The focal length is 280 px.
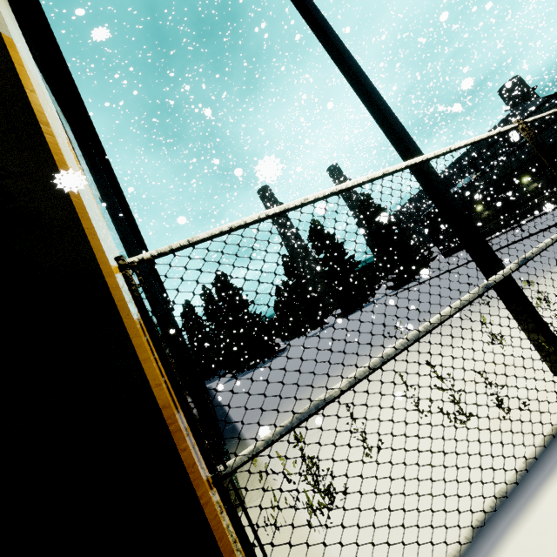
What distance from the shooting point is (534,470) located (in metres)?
2.29

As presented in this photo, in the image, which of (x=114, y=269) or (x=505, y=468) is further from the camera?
(x=505, y=468)

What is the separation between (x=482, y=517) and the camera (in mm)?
2146

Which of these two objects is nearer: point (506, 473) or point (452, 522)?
point (452, 522)

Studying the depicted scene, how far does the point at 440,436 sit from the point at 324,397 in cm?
220

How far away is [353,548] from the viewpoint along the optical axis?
2.49 metres

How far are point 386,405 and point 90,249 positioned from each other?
5032mm

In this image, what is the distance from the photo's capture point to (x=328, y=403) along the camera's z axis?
2.11 m

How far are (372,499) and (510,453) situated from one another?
1.40 meters

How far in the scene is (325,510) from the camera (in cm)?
314

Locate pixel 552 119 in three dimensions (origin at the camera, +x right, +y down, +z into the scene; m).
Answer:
(28.66, -16.63, 29.16)

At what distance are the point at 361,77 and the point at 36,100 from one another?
3824mm

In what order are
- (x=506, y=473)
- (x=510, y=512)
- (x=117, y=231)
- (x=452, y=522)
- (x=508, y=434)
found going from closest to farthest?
(x=510, y=512), (x=452, y=522), (x=506, y=473), (x=508, y=434), (x=117, y=231)

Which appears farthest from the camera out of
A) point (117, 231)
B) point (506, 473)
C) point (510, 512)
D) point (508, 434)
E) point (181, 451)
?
point (117, 231)

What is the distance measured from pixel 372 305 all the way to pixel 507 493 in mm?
30353

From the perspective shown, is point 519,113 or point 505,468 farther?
point 519,113

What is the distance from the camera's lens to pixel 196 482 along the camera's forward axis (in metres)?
1.53

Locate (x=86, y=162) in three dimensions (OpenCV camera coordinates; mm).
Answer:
(-8608, -5212, 12492)

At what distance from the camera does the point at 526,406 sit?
304 cm

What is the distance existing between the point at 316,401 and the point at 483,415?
2.53m

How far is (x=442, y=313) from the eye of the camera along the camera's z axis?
2.65 meters

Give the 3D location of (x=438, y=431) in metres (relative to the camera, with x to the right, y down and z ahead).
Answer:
(1.98, 1.89, 3.45)

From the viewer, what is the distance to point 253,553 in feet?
5.54
